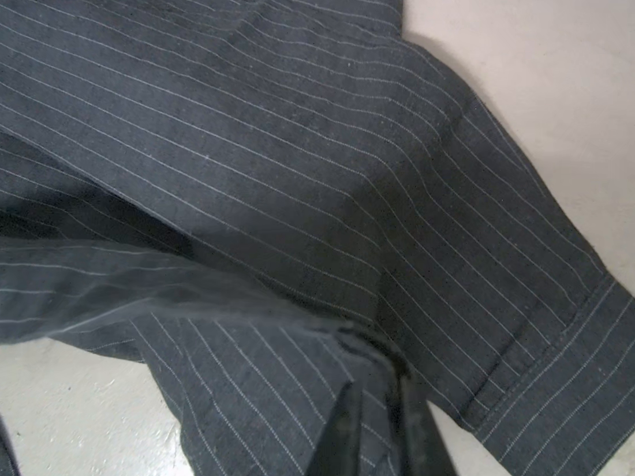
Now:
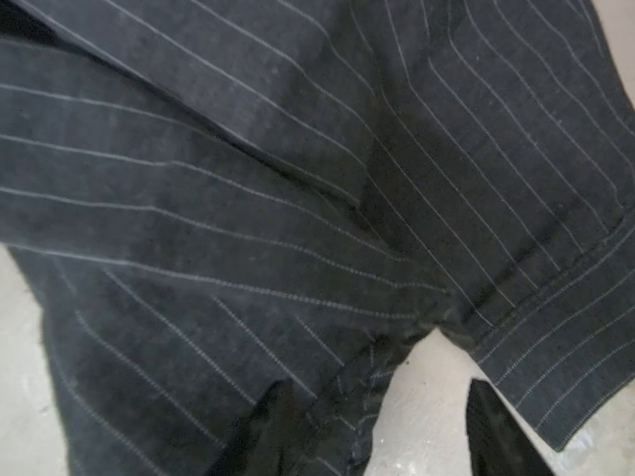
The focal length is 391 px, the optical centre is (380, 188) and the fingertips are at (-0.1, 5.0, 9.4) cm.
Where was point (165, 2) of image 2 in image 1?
[237, 210]
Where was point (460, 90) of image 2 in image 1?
[441, 230]
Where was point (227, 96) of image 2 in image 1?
[285, 266]
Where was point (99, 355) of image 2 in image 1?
[226, 433]
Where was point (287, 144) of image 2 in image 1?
[321, 289]
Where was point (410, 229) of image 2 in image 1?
[417, 337]
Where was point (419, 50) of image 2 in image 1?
[409, 207]
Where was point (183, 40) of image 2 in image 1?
[260, 236]
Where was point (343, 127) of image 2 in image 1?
[356, 272]
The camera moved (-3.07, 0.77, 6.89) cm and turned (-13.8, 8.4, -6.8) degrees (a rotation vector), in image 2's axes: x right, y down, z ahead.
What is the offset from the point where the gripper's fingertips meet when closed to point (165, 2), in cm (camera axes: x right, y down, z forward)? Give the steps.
Match in image 1: (237, 210)
Lens distortion: small, but non-square pixels can throw off triangulation
Depth by eye ≈ 10.6 cm
Right of the camera ≈ -5.8 cm
Down from the camera ≈ -4.8 cm
From the fingertips = (right, down, depth) − fingertips = (-5.8, -4.8, 10.6) − (-0.1, 5.0, 9.4) = (-5.7, -9.8, 1.2) cm
Between the fingers? no
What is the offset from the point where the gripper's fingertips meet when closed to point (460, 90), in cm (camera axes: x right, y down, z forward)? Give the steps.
Match in image 1: (441, 230)
Lens distortion: small
Without the rotation = (441, 230) rotated by (13.8, -8.4, 6.8) degrees = (383, 139)
Shift in x = 383 − 460 = -77 px
Pixels from centre = 383 − 380 = 3 px
Depth = (focal length × move right − pixels from centre × move ahead) ÷ shift = (391 × (-3.07) − 3 × 6.89) ÷ (-77) = (-1200.37 − 20.67) ÷ (-77) = -1221.04 ÷ (-77) = 15.9 cm
Right of the camera ≈ 3.2 cm
Down from the camera ≈ -3.7 cm
From the fingertips = (right, down, depth) − fingertips = (3.2, -3.7, 15.9) − (-0.1, 5.0, 9.4) = (3.3, -8.7, 6.5) cm
Between the fingers? no
